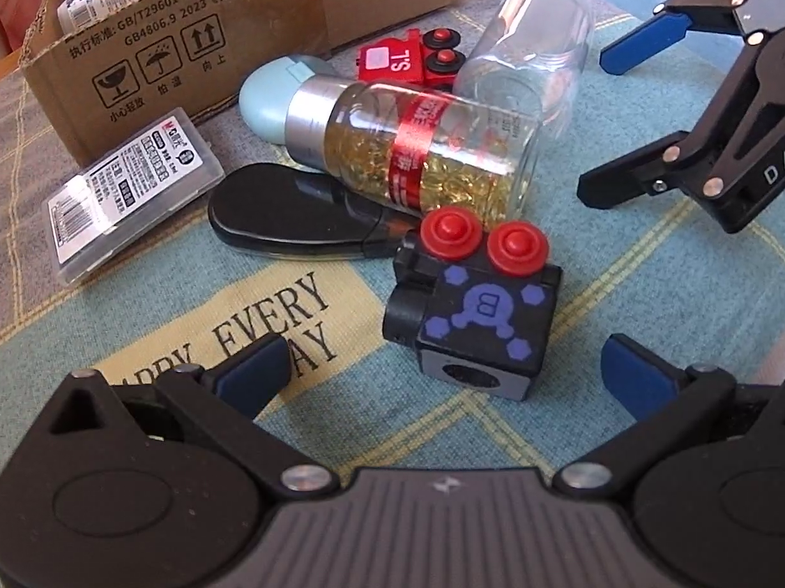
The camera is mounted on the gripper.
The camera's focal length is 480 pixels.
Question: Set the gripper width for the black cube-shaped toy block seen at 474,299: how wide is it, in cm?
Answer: 4.7 cm.

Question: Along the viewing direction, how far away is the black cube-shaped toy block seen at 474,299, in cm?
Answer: 13.4 cm.

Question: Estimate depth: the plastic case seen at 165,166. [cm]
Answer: 17.7 cm.

